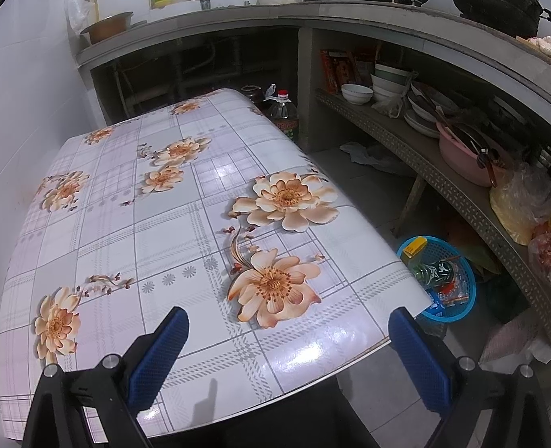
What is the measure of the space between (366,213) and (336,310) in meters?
0.816

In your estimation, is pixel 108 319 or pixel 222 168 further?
pixel 222 168

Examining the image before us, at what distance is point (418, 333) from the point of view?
78 millimetres

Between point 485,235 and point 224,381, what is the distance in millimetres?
644

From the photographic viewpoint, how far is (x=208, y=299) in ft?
0.750

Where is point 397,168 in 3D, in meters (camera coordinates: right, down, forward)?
(0.599, -0.283, 1.097)

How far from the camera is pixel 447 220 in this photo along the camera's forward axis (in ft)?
2.623

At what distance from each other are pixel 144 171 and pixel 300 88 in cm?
93.8

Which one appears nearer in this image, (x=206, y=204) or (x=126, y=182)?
(x=206, y=204)

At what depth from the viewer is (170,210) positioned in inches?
12.46

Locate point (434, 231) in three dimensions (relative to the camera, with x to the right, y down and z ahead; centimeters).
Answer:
(63.9, 2.0, 84.7)

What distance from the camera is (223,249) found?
10.59 inches

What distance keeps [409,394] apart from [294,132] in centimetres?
117.7

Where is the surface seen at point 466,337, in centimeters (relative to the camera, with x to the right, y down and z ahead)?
(62.9, 36.2, 56.5)

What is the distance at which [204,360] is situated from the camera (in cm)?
18.7

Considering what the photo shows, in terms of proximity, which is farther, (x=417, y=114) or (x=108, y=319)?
(x=417, y=114)

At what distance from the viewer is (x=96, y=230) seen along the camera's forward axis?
0.980 ft

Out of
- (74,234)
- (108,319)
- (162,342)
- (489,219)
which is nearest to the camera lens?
(162,342)

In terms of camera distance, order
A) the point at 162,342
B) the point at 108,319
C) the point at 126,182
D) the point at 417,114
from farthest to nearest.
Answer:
the point at 417,114
the point at 126,182
the point at 108,319
the point at 162,342

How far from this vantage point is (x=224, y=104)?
1.928 feet

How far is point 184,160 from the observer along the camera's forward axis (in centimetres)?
40.1

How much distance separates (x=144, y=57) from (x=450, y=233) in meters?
1.576

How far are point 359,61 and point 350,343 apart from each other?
3.951 ft
